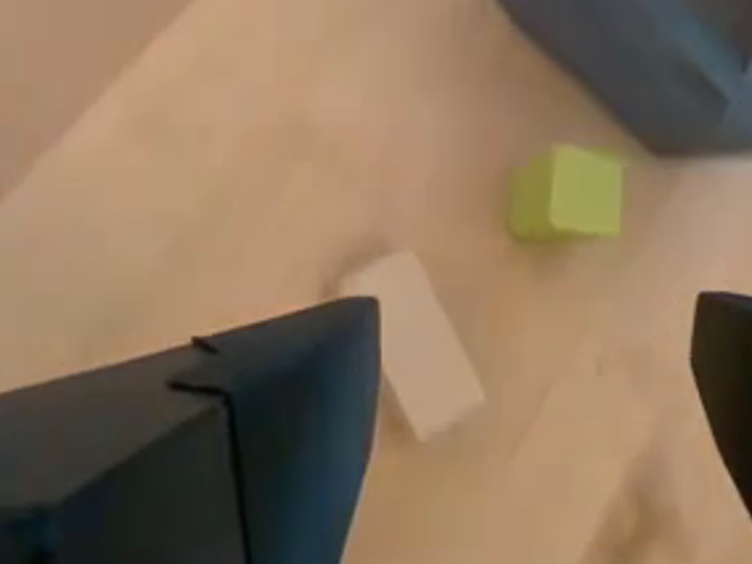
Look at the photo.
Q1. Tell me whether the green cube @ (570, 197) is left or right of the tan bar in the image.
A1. right

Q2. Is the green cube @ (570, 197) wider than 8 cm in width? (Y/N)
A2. N

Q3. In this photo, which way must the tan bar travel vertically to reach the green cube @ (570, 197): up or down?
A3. up

